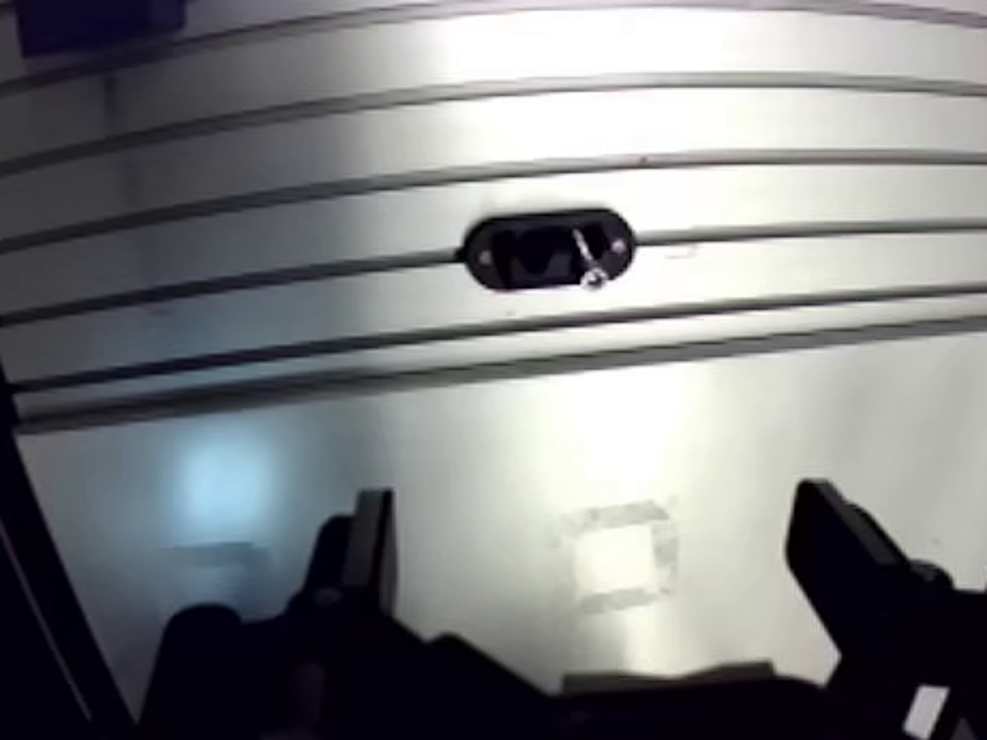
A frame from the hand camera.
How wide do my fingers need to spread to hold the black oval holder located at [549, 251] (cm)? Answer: Somewhere near 4.5 cm.
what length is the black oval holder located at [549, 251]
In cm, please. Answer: Somewhere around 10.9 cm.
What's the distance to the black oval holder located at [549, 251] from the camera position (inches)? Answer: Around 18.8 in.
